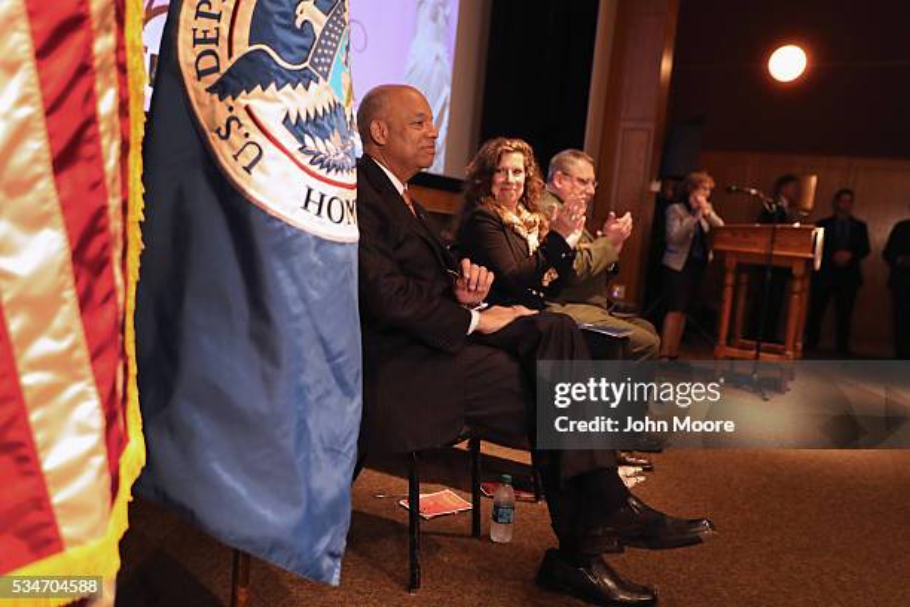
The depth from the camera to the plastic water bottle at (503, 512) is 2.84 meters.
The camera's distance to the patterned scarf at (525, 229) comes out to 3.46 meters.
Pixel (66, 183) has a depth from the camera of 1.66 meters.
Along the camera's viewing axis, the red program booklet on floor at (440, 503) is 3.10 meters out.
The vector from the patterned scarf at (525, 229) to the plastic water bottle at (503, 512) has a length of 1.03 meters.
